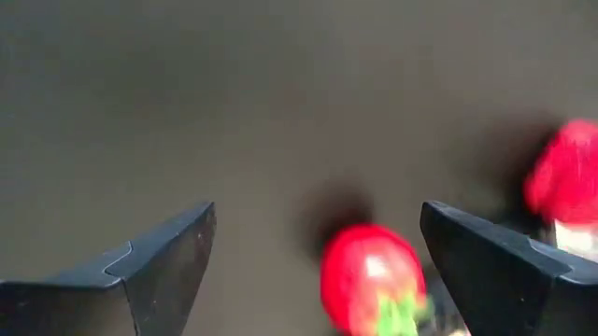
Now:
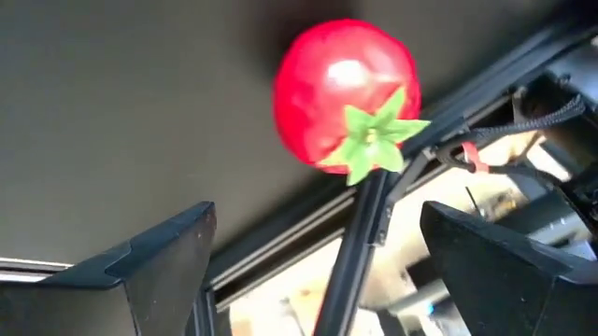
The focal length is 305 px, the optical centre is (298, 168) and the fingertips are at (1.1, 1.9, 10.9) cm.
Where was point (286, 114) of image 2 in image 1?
[331, 289]
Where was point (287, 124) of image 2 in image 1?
[331, 296]
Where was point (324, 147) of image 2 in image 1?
[359, 316]
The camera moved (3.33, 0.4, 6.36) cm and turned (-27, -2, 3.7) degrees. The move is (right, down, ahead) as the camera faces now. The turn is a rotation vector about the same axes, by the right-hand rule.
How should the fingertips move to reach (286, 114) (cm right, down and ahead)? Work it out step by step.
Match in image 1: (331, 289)
Lens distortion: small
Without the rotation = (331, 289) rotated by (27, 2, -3.7) degrees = (342, 137)
Parallax in x = 342 - 286 = 56 px
Pixels from centre = 342 - 298 = 44 px
Depth = (focal length * move right - pixels from centre * move ahead) / parallax = (305 * 3.33 - 44 * 6.36) / 56 = (1015.65 - 279.84) / 56 = 735.81 / 56 = 13.1 cm
Right of the camera = (x - centre x) * depth / focal length = (286 - 298) * 13.1 / 305 = -0.5 cm
Down from the camera = (y - centre y) * depth / focal length = (114 - 168) * 13.1 / 305 = -2.3 cm
From the fingertips = (right, down, depth) - fingertips = (-0.5, -2.3, 13.1) - (1.1, 1.9, 10.9) = (-1.6, -4.2, 2.2) cm
Would closing now pinch that exact spot? no
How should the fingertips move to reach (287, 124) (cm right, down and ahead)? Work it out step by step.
Match in image 1: (331, 296)
Lens distortion: small
Without the rotation = (331, 296) rotated by (27, 2, -3.7) degrees = (342, 143)
Parallax in x = 342 - 287 = 55 px
Pixels from centre = 342 - 298 = 44 px
Depth = (focal length * move right - pixels from centre * move ahead) / parallax = (305 * 3.33 - 44 * 6.36) / 55 = (1015.65 - 279.84) / 55 = 735.81 / 55 = 13.4 cm
Right of the camera = (x - centre x) * depth / focal length = (287 - 298) * 13.4 / 305 = -0.5 cm
Down from the camera = (y - centre y) * depth / focal length = (124 - 168) * 13.4 / 305 = -1.9 cm
From the fingertips = (right, down, depth) - fingertips = (-0.5, -1.9, 13.4) - (1.1, 1.9, 10.9) = (-1.6, -3.8, 2.5) cm
Would closing now pinch that exact spot? no
